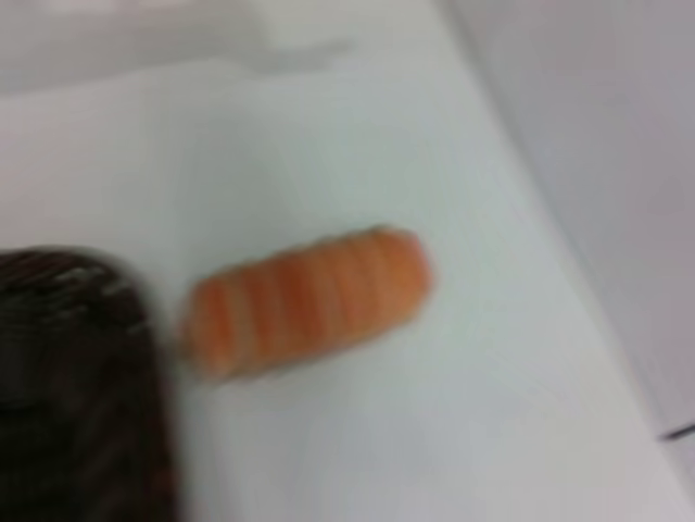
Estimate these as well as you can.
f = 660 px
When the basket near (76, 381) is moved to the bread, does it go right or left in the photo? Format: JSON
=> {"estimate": "right"}
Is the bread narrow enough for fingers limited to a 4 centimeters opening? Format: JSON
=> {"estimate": false}
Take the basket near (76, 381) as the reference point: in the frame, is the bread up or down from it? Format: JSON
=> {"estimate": "up"}
